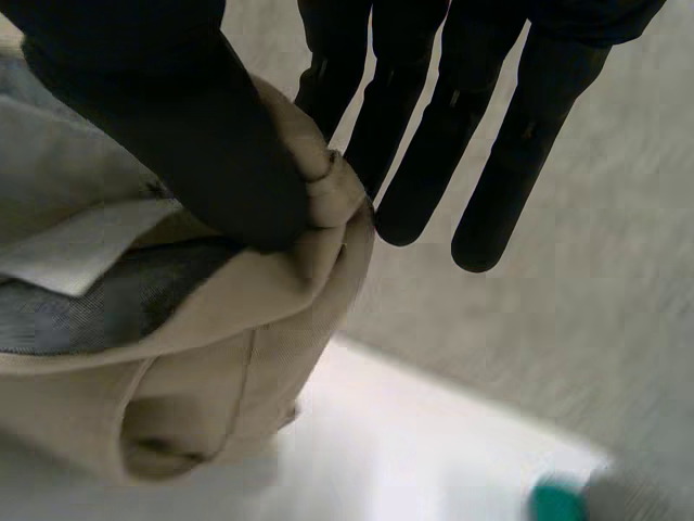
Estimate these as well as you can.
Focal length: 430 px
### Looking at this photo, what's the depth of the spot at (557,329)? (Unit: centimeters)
~55.6 centimeters

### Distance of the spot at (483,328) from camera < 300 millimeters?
no

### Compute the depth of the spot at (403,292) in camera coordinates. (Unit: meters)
~0.573 meters

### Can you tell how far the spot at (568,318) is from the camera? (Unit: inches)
~21.7 inches

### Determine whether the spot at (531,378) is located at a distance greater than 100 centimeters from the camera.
no

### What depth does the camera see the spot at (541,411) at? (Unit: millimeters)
~574 millimeters

